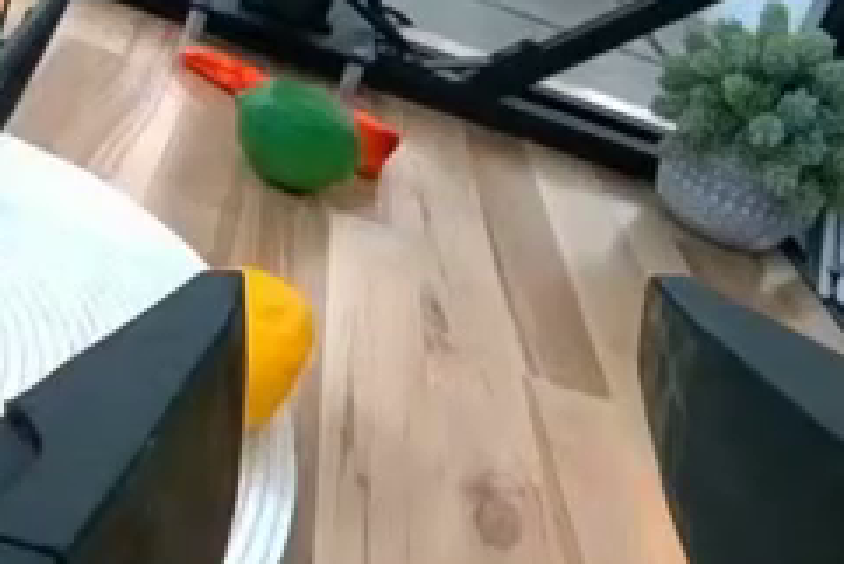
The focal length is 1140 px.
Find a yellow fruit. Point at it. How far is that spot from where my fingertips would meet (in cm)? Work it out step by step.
Where the fingertips would meet: at (467, 330), depth ≈ 11.0 cm
Yellow fruit: at (278, 317), depth ≈ 37.4 cm
Forward = object depth − fingertip depth = 37.4 − 11.0 = 26.4 cm
Right of the fingertips ≈ -3.8 cm
Down from the fingertips ≈ 4.2 cm
Straight-line distance = √(forward² + right² + down²) = √(26.4² + (-3.8)² + 4.2²) = 27.0 cm
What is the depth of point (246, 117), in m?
0.57
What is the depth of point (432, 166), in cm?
66.5
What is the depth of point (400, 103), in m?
0.74
